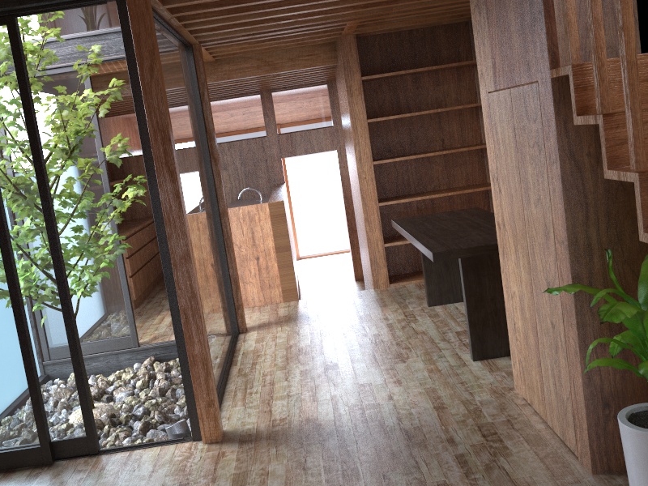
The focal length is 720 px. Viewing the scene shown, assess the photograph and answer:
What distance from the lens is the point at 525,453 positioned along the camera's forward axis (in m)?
3.16

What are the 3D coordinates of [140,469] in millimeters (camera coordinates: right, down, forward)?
(-899, 1108, 3519)

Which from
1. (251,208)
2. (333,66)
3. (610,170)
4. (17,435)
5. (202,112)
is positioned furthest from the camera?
(333,66)

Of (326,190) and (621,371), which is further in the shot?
(326,190)

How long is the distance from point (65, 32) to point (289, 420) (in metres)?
3.48

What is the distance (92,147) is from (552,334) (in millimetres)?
3843

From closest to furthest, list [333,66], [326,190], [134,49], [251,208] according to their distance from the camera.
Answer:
1. [134,49]
2. [251,208]
3. [333,66]
4. [326,190]

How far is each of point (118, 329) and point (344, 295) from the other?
2029mm

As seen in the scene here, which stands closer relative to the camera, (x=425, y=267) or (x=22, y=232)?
(x=22, y=232)

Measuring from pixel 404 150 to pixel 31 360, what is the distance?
420 cm

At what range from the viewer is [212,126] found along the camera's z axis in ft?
18.2

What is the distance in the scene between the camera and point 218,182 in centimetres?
560

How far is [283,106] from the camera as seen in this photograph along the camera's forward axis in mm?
8864

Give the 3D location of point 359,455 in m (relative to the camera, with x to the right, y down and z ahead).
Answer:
(0.16, 0.98, 3.35)

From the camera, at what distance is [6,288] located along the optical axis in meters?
3.58

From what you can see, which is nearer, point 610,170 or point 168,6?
point 610,170

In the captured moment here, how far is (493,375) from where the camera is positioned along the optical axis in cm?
411

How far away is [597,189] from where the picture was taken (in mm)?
2743

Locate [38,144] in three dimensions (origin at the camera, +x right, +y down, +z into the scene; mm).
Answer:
(-1418, -489, 3511)

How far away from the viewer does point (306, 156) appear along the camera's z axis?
1111 centimetres

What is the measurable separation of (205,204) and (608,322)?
3009 mm

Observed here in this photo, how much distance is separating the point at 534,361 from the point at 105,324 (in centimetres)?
358

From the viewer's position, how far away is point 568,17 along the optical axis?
2.52 m
